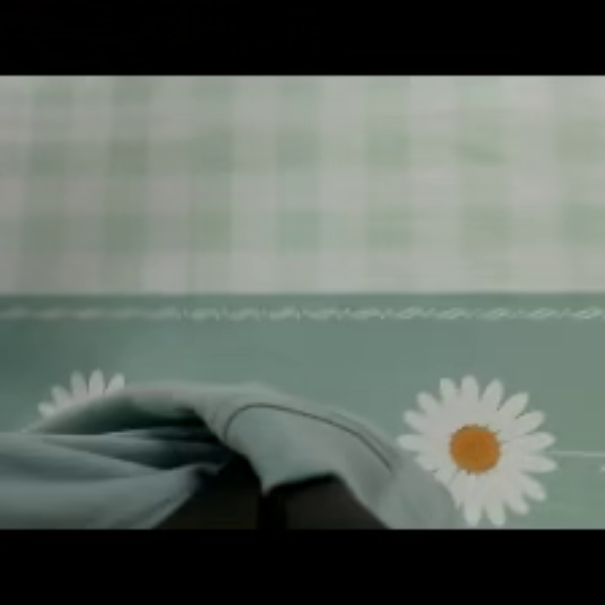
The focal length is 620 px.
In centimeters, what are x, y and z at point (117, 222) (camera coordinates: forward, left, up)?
(57.7, 13.5, 10.6)

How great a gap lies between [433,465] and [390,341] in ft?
0.351

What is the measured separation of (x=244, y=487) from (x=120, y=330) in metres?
0.425

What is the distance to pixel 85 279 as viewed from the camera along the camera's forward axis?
1.869 feet

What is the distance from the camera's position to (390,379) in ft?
1.693

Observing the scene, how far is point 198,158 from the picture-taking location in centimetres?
58.3

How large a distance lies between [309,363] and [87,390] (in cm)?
19.9

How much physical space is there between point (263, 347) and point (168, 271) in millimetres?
113

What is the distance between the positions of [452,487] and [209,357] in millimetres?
228

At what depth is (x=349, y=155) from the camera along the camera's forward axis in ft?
1.857

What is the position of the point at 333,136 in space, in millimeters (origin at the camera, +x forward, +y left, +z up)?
(572, -65, 185)

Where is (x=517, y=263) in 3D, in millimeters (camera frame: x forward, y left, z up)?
(523, -215, 62)

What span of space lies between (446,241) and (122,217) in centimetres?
29.4

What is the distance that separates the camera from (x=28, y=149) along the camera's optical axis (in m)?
0.600

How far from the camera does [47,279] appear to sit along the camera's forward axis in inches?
22.58

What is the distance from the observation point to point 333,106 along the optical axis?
22.75 inches

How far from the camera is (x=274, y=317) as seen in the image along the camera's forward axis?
0.541 m

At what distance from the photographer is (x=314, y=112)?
1.900ft
